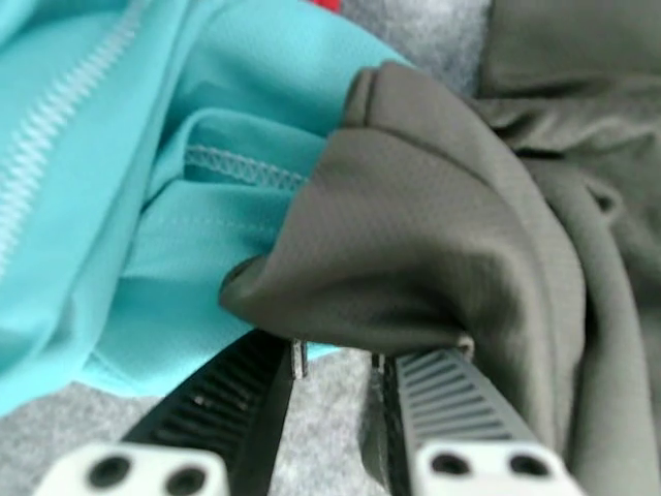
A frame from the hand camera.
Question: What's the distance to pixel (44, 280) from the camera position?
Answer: Roughly 3.3 in.

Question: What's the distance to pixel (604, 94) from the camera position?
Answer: Roughly 4.7 in.

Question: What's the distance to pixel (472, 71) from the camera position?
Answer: Roughly 4.6 in.

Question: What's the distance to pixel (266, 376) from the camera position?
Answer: Roughly 4.0 in.

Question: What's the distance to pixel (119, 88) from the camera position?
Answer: Roughly 3.3 in.

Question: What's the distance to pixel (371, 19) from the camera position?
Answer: Roughly 4.5 in.

